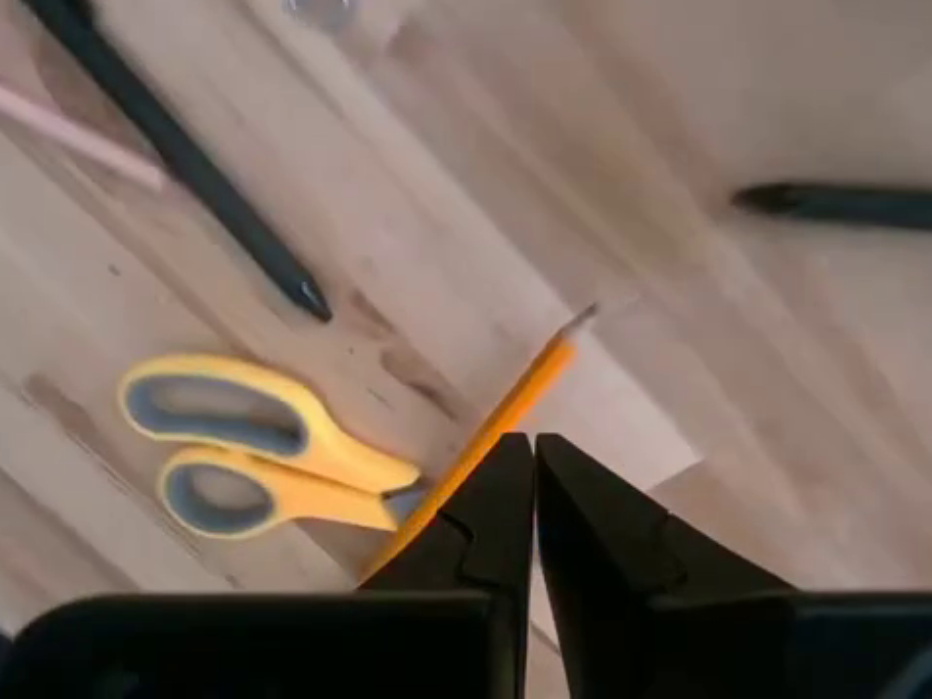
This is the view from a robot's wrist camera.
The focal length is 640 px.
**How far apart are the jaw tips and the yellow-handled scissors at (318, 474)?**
Approximately 12.4 centimetres.

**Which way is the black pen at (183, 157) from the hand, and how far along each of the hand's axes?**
9.2 centimetres to the left, then 4.4 centimetres up, then 8.6 centimetres forward.

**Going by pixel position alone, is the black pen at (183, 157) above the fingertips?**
Yes.

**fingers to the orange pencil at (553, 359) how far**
Approximately 6.9 centimetres.

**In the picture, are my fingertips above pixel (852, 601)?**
Yes.

